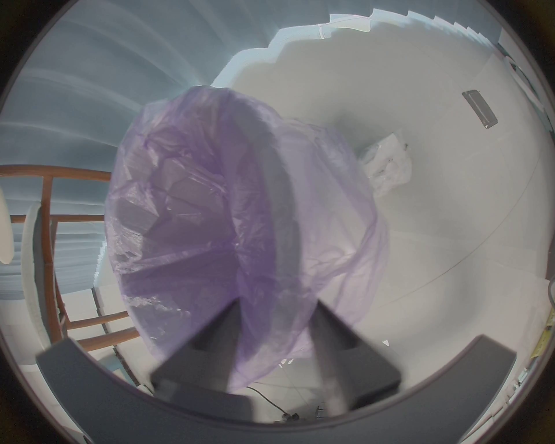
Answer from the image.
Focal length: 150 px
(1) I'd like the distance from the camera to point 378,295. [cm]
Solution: Approximately 23.3 centimetres
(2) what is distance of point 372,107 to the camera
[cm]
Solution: Approximately 23.3 centimetres
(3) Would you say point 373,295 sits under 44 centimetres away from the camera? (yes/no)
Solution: Yes
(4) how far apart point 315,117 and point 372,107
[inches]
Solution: Approximately 5.1 inches
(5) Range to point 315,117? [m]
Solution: Approximately 0.278 metres
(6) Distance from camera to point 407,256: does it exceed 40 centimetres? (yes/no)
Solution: No
